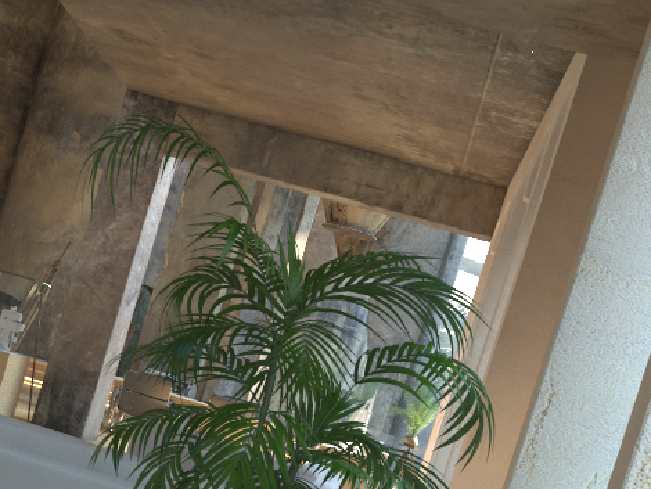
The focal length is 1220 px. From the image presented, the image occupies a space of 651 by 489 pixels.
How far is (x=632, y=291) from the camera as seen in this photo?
14.2 ft

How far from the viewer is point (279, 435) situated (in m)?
3.25

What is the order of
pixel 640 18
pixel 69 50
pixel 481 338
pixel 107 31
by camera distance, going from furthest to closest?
pixel 69 50 → pixel 107 31 → pixel 481 338 → pixel 640 18

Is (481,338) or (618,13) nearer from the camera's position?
(618,13)

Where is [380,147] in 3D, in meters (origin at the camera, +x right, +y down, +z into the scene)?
(0.54, -0.97, 13.09)

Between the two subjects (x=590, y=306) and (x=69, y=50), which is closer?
(x=590, y=306)

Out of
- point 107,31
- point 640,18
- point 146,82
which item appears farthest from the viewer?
point 146,82

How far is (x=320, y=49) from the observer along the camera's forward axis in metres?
10.2

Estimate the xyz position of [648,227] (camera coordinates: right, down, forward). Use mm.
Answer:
(1087, -41, 4346)

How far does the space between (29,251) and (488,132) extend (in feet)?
59.5

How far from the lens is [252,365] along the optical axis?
4288 mm

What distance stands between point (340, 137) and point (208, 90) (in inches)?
58.1

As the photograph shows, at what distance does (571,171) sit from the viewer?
734 centimetres

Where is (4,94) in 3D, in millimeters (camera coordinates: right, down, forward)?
(-7529, -3504, 28941)

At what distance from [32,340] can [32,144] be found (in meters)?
7.39

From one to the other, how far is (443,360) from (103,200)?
10460 mm

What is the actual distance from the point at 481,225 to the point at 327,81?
2999mm

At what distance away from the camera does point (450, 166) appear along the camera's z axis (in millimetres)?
13058

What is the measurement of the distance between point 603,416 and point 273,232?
51.0 feet

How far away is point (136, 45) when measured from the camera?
461 inches

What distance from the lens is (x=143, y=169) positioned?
13.6m

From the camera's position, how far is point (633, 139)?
439cm
